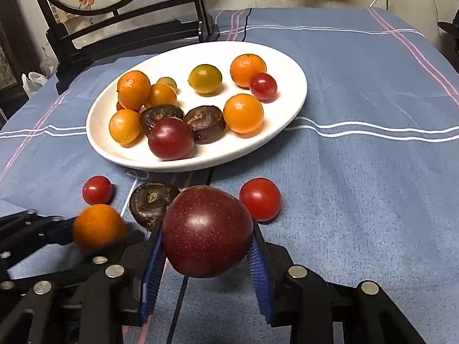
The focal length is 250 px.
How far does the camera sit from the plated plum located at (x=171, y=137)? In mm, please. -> It's 205 millimeters away.
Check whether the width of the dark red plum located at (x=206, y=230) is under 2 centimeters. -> nope
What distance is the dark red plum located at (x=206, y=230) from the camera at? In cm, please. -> Its depth is about 9.3 centimeters.
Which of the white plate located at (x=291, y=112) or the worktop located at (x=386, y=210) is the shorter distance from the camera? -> That's the worktop.
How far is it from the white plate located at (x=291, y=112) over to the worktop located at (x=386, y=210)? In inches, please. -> About 4.6 inches.
